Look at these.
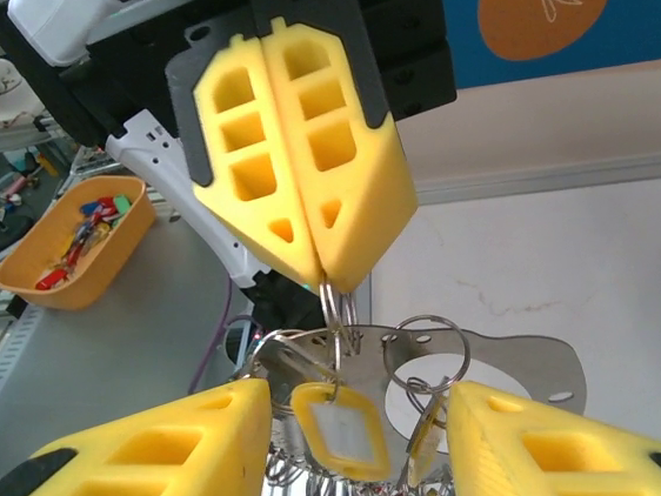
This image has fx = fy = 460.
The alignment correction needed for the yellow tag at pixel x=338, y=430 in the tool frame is 0.5 centimetres to the left and 2.5 centimetres down.
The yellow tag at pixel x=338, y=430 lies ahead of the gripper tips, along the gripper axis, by 1.4 centimetres.
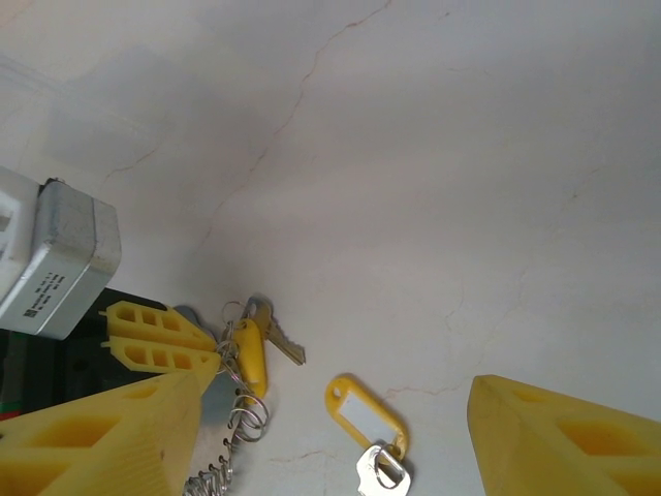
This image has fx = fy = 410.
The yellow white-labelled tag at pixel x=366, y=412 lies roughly 11.2 centimetres from the fingertips.
